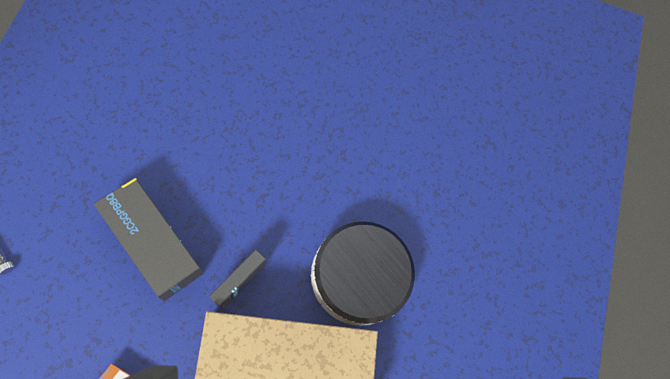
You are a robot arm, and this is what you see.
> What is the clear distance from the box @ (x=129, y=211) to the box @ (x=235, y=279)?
0.022 m
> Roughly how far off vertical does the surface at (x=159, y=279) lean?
90 deg
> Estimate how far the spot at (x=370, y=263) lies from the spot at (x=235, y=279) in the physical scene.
0.110 m
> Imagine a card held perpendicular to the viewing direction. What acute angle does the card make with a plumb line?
71 deg
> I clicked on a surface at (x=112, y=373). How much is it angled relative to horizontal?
28 deg
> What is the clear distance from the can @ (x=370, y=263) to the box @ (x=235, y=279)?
0.040 m
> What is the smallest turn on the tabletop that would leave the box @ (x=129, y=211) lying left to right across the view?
52 deg
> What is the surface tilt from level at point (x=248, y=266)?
0 deg
